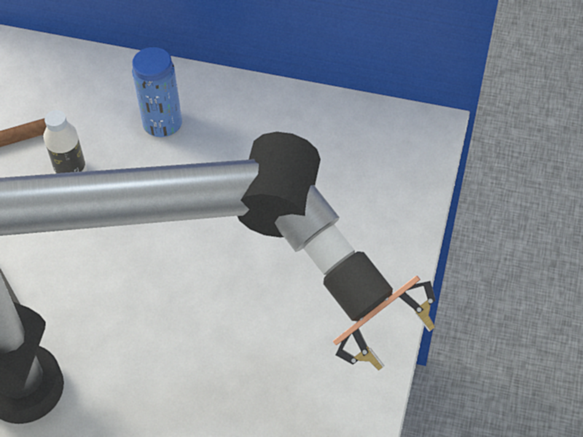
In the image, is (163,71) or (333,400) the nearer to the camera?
(333,400)

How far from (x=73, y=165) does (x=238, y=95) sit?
29.6 centimetres

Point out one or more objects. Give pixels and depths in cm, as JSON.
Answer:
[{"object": "jar", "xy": [157, 92], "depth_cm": 156.9}]

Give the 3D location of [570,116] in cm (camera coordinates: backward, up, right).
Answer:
(-282.0, 27.1, 74.2)

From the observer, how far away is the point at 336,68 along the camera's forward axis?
1683mm

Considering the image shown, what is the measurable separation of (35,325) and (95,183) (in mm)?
303

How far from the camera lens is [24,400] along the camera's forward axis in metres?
1.368

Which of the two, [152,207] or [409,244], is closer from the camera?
[152,207]

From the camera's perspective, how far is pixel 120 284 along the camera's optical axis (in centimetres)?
150.8

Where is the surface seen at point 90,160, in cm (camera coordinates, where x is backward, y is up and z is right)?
(-163.7, 9.0, -31.1)

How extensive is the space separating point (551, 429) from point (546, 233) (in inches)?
20.46

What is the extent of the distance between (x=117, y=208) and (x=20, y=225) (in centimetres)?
9.9

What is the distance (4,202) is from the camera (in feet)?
3.493

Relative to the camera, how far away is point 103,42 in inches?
70.02

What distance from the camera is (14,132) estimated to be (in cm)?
164.0

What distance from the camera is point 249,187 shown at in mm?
1121

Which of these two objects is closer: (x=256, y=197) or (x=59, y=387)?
(x=256, y=197)

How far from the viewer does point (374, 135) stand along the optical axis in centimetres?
165.9
